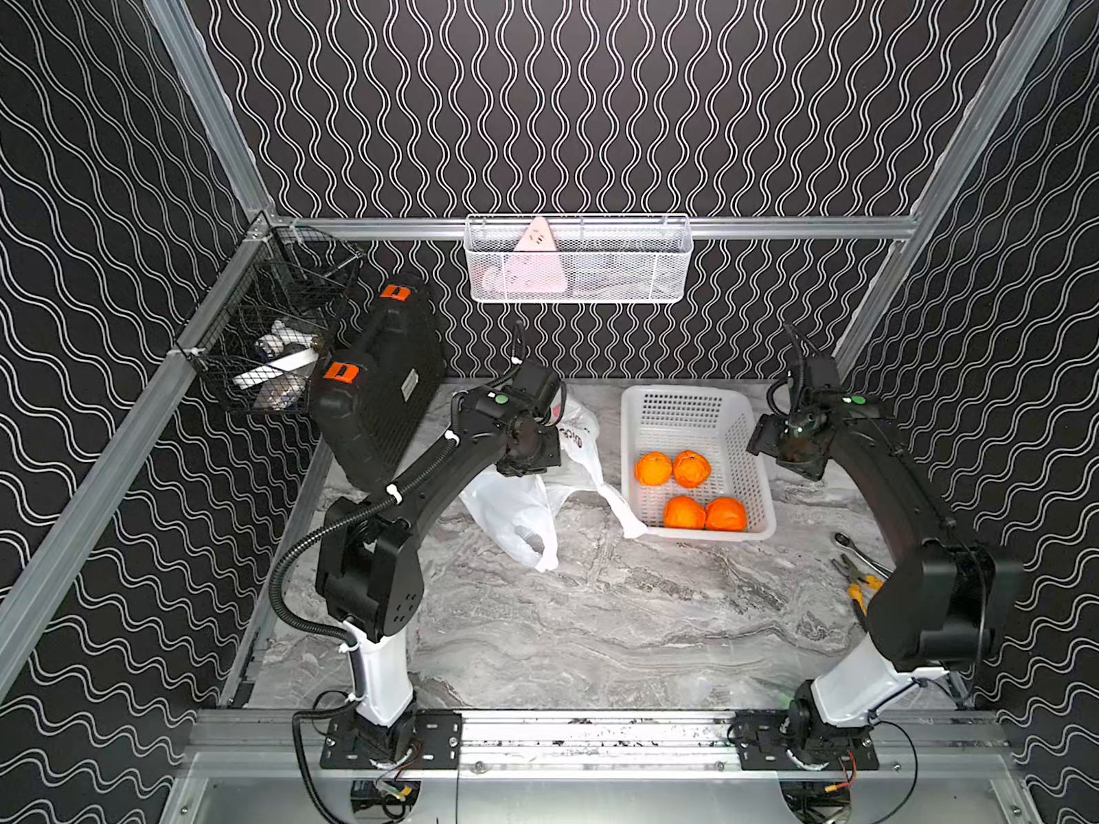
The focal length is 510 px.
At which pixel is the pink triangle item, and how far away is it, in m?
(535, 266), 0.880 m
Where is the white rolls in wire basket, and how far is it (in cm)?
(288, 355), 76.4 cm
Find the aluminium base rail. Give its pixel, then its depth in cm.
(491, 743), 77.0 cm
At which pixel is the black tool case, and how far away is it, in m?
(371, 403), 0.898 m
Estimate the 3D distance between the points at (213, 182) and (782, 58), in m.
0.907
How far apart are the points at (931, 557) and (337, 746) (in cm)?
79.8
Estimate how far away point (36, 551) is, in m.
0.527
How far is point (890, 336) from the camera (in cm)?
104.6
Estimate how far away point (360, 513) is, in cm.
47.8
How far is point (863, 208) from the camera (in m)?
0.943
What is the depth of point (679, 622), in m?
0.874
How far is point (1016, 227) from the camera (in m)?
0.758
